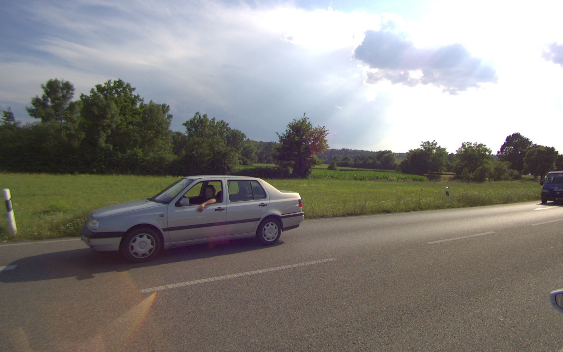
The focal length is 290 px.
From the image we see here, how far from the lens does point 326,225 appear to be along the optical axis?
8286mm

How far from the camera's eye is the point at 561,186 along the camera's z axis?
61.7 ft

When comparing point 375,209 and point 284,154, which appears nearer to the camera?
point 375,209

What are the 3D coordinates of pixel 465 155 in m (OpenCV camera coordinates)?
(45.57, -5.58, 72.21)

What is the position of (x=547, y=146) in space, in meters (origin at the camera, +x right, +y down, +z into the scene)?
(66.32, -7.70, 72.47)

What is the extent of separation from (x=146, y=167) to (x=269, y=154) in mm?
17983

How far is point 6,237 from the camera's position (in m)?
6.12

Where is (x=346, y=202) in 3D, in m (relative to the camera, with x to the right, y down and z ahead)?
(2.82, 1.04, 12.94)

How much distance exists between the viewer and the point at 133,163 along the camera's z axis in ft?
118

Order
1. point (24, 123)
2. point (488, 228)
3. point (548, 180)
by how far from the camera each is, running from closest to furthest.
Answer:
1. point (488, 228)
2. point (548, 180)
3. point (24, 123)

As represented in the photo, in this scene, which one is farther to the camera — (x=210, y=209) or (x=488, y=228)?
(x=488, y=228)

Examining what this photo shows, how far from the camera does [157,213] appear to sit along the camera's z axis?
5.28 m

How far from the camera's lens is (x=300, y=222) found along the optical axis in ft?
21.6

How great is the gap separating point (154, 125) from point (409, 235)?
129 ft

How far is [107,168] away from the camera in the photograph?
34.7 metres

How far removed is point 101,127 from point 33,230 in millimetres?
34583

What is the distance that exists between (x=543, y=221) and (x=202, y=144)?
36731 millimetres

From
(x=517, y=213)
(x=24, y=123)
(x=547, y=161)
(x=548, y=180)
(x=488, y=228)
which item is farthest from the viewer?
(x=547, y=161)

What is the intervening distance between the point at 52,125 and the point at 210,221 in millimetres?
41540

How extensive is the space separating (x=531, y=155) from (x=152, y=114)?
87.3 m

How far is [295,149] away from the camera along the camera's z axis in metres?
44.9

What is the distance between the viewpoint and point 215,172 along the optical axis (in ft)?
127

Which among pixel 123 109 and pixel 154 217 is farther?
pixel 123 109
